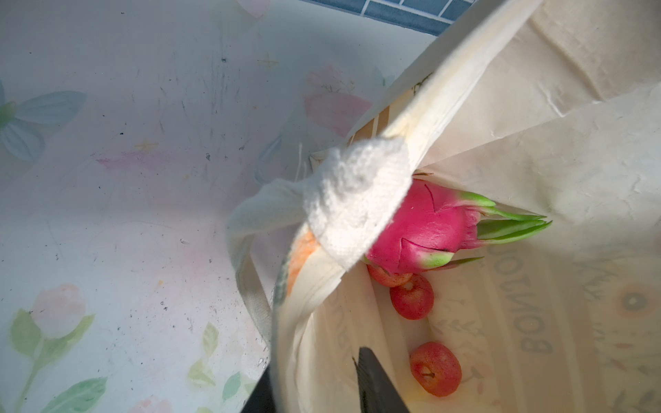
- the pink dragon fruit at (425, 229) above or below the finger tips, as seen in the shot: above
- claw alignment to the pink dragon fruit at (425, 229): 7.2 cm to the right and 0.5 cm up
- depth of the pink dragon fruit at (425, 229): 17.0 cm
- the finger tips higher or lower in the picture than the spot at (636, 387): higher
